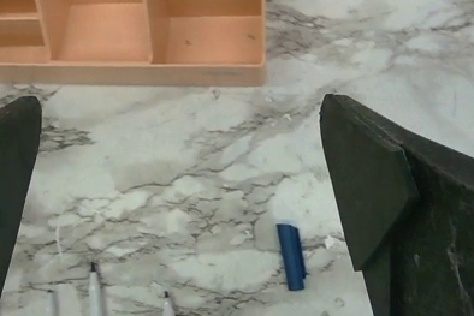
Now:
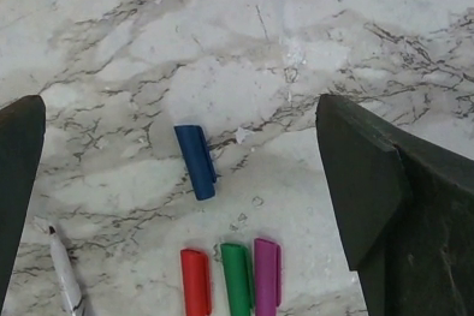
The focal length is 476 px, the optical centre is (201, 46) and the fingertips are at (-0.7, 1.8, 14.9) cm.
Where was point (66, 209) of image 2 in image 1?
[179, 280]
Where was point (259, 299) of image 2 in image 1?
out of view
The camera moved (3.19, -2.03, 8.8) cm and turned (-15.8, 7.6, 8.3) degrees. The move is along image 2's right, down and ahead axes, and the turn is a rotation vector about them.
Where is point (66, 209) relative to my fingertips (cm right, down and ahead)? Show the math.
In image 1: (179, 280)
Lens distortion: small
With the camera's turn undone = (179, 280) rotated by (15.8, -7.6, -8.3) degrees = (142, 140)
Shift in x = 142 − 66 = 76 px
Pixels from centre = 142 − 201 = -59 px
Depth = (focal length × move right − pixels from centre × move ahead) / shift = (476 × 3.19 − (-59) × 8.8) / 76 = (1518.44 − (-519.2)) / 76 = 2037.64 / 76 = 26.8 cm
Right of the camera ≈ -7.7 cm
Down from the camera ≈ 9.3 cm
Offset = (right, down, depth) − fingertips = (-7.7, 9.3, 26.8) − (-0.7, 1.8, 14.9) = (-7.0, 7.5, 11.9) cm
Between the fingers? no
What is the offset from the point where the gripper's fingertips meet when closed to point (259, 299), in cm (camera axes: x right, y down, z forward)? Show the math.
In image 1: out of view, so can't triangulate
Estimated depth ≈ 24.5 cm
Right of the camera ≈ 3.0 cm
Down from the camera ≈ 13.2 cm
Offset = (right, down, depth) − fingertips = (3.0, 13.2, 24.5) − (-0.7, 1.8, 14.9) = (3.7, 11.4, 9.6) cm
Between the fingers? no
